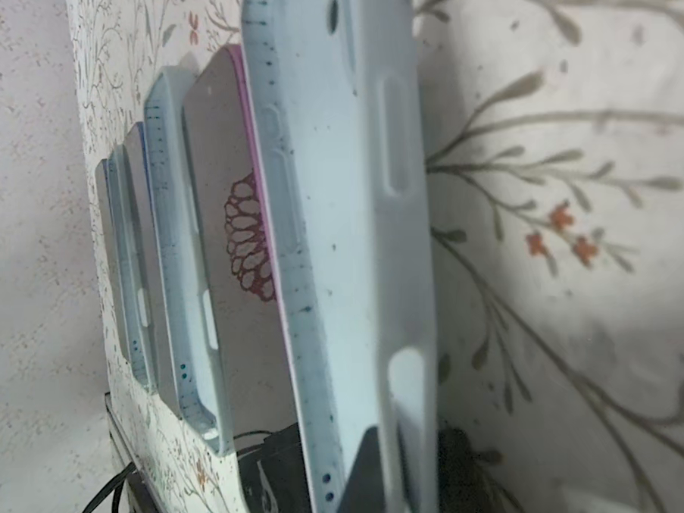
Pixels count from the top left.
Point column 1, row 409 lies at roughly 0.670 meters from the camera.
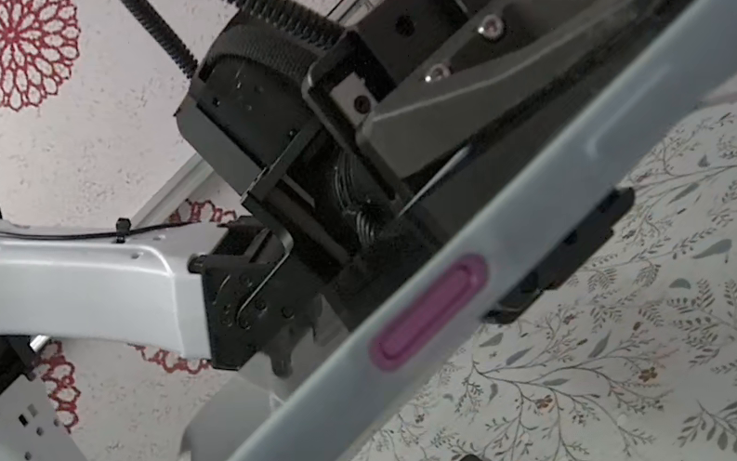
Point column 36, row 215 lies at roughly 0.703 meters from the camera.
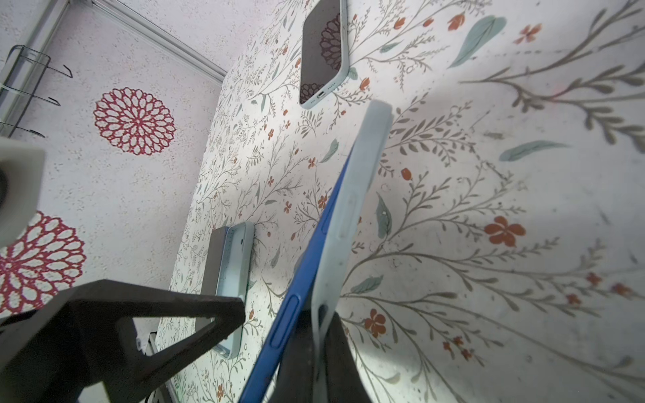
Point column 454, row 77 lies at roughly 0.148 meters from the camera.
